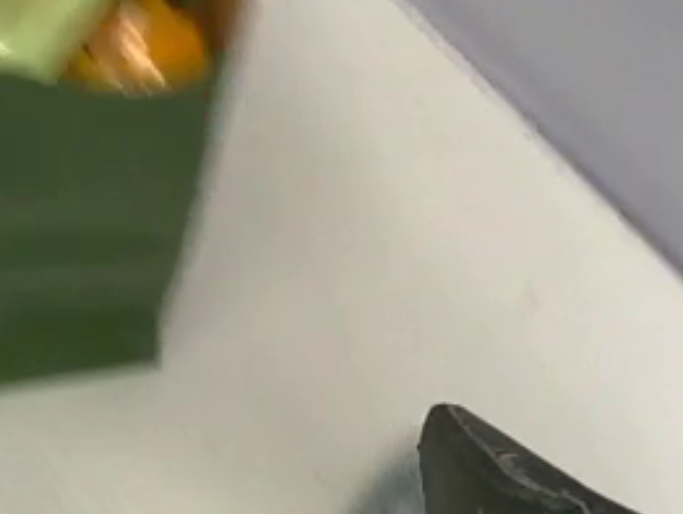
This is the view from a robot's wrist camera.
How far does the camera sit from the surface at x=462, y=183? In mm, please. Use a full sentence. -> The surface at x=462, y=183 sits 555 mm from the camera.
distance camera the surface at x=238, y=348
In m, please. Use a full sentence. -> Relative to the camera, the surface at x=238, y=348 sits at a depth of 0.493 m.
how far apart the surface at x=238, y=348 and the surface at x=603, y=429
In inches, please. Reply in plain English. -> Straight-line distance, the surface at x=238, y=348 to the surface at x=603, y=429: 7.1 in.
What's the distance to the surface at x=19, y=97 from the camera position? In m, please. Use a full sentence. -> The surface at x=19, y=97 sits 0.241 m from the camera.
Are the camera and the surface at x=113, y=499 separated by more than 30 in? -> No
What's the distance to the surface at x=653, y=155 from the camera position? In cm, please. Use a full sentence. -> The surface at x=653, y=155 has a depth from the camera of 52.9 cm.
